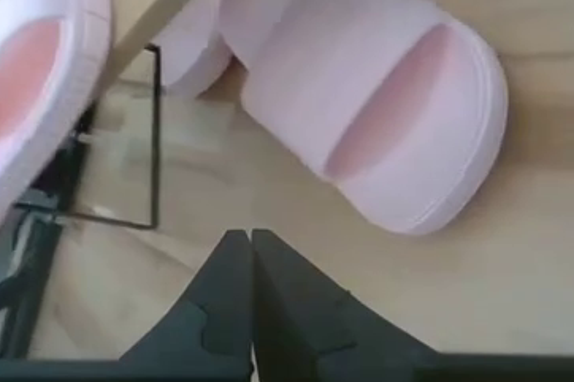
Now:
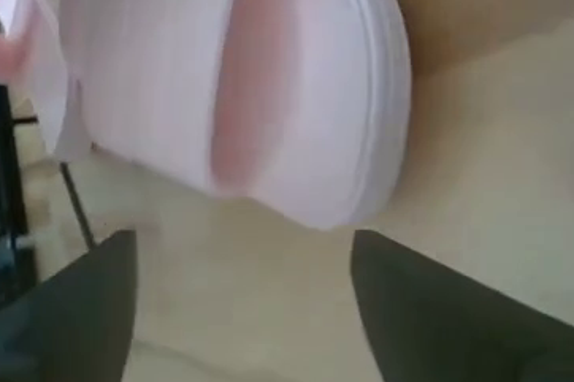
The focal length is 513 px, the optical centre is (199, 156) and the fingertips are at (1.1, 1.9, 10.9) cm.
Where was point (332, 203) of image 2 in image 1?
[402, 214]
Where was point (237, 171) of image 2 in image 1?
[340, 166]
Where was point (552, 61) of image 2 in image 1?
out of view
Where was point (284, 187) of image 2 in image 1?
[368, 191]
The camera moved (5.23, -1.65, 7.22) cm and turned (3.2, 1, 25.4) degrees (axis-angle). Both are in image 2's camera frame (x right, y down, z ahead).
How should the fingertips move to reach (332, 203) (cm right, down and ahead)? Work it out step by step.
In image 1: (402, 214)
Lens distortion: small
Without the rotation = (402, 214) rotated by (-3.2, -1, -25.4) degrees = (404, 151)
Parallax in x = 404 - 332 = 72 px
Pixels from centre = 404 - 199 = 205 px
Depth = (focal length * move right - pixels from centre * move ahead) / parallax = (513 * 5.23 - 205 * 7.22) / 72 = (2682.99 - 1480.1) / 72 = 1202.89 / 72 = 16.7 cm
Right of the camera = (x - centre x) * depth / focal length = (332 - 199) * 16.7 / 513 = 4.3 cm
Down from the camera = (y - centre y) * depth / focal length = (203 - 156) * 16.7 / 513 = 1.5 cm
From the fingertips = (right, down, depth) - fingertips = (4.3, 1.5, 16.7) - (1.1, 1.9, 10.9) = (3.2, -0.4, 5.8) cm
Between the fingers? no
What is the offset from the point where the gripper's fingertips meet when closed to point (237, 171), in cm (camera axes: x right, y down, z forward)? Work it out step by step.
In image 1: (340, 166)
Lens distortion: small
Without the rotation = (340, 166) rotated by (-3.2, -1, -25.4) degrees = (328, 134)
Parallax in x = 328 - 237 = 91 px
Pixels from centre = 328 - 199 = 129 px
Depth = (focal length * move right - pixels from centre * move ahead) / parallax = (513 * 5.23 - 129 * 7.22) / 91 = (2682.99 - 931.38) / 91 = 1751.61 / 91 = 19.2 cm
Right of the camera = (x - centre x) * depth / focal length = (237 - 199) * 19.2 / 513 = 1.4 cm
Down from the camera = (y - centre y) * depth / focal length = (171 - 156) * 19.2 / 513 = 0.6 cm
From the fingertips = (right, down, depth) - fingertips = (1.4, 0.6, 19.2) - (1.1, 1.9, 10.9) = (0.3, -1.3, 8.3) cm
Between the fingers? no
